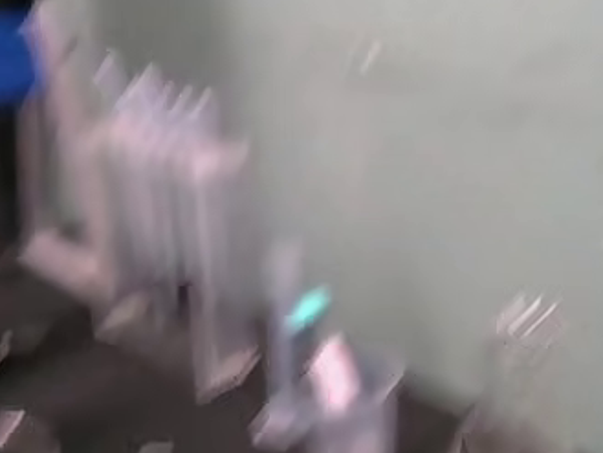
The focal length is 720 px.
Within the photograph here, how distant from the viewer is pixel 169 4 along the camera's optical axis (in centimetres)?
125.8

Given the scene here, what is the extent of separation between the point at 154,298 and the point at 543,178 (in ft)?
1.466

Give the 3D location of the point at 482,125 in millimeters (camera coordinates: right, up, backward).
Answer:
(205, 114, -822)

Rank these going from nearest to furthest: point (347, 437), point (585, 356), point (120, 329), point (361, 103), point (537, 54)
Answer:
point (347, 437), point (120, 329), point (537, 54), point (585, 356), point (361, 103)

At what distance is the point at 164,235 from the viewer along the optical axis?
650 mm

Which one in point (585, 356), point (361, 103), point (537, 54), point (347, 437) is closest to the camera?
point (347, 437)

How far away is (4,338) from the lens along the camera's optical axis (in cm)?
52.1

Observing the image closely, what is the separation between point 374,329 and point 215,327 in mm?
608

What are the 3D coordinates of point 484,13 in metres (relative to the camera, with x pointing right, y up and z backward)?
(0.195, 0.227, -0.772)

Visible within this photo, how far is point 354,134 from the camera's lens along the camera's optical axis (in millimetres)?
993

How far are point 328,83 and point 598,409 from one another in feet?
1.742

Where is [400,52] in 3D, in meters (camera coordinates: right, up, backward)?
(0.120, 0.212, -0.879)

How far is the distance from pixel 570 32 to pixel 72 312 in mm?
529

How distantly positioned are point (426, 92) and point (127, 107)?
1.207 feet

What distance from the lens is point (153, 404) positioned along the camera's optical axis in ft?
1.477

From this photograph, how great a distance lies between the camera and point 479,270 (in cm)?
89.9

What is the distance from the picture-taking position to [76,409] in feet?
1.475

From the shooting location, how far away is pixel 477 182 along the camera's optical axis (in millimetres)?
854

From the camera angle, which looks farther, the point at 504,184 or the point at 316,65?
the point at 316,65

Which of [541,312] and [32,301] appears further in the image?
[541,312]

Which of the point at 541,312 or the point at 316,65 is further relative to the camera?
the point at 316,65

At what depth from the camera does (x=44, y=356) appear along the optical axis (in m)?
0.501

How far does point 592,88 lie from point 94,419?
0.549 m
